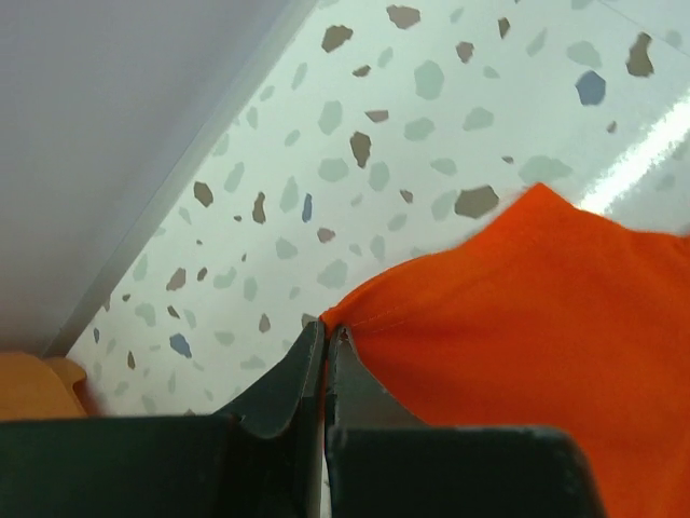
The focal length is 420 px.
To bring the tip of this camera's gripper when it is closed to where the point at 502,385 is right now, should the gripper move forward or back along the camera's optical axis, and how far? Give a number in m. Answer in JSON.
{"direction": "forward", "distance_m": 0.033}

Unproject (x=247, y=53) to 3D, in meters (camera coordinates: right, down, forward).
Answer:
(-0.067, -0.134, 0.267)

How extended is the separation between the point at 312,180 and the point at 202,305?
11.1cm

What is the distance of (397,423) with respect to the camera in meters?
0.072

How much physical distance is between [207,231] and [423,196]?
5.66 inches

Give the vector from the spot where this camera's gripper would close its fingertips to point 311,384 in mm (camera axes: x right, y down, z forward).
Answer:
(-1, 2, -58)

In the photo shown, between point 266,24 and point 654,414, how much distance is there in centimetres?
29.1

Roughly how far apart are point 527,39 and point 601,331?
141 millimetres

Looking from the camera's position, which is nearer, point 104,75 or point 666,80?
point 666,80

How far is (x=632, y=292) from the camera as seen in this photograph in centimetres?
17.5

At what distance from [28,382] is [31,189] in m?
0.129

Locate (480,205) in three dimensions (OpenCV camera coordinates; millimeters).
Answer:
(63, -28, 207)

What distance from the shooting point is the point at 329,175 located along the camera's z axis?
241 millimetres

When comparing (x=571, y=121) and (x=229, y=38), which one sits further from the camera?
(x=229, y=38)

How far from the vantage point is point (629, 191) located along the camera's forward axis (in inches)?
7.17

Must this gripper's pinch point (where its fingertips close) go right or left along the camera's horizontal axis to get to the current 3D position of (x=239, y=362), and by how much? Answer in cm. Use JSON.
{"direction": "left", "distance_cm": 6.2}

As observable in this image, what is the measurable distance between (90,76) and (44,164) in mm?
61

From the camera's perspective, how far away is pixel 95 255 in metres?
0.316

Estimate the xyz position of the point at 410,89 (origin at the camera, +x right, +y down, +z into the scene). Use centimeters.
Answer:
(3.1, -9.2, 22.3)

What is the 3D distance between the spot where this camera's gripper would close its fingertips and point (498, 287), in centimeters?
8.3

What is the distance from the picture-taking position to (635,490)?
0.167 m

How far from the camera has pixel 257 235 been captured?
25.9 centimetres

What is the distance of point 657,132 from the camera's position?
0.179 metres

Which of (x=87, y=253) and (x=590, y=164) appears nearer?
(x=590, y=164)

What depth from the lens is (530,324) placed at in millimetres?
182

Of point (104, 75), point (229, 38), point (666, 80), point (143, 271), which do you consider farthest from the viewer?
point (143, 271)

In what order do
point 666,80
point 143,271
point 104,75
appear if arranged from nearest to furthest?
1. point 666,80
2. point 104,75
3. point 143,271
